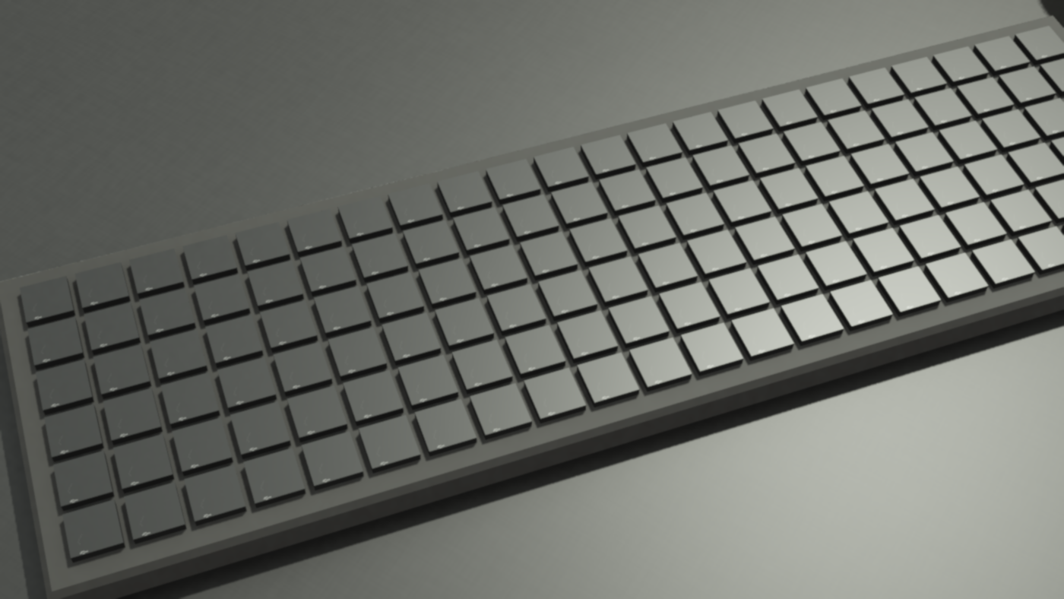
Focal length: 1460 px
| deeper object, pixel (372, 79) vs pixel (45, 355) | pixel (372, 79) |
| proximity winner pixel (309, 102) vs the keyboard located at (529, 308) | keyboard located at (529, 308) |
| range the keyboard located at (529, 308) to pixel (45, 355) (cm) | 16.4 |
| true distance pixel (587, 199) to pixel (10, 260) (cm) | 21.3 |
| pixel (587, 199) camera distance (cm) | 53.5 |
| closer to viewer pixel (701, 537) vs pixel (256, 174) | pixel (701, 537) |
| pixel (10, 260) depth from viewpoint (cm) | 53.6 |
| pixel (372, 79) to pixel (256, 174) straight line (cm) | 6.7 |
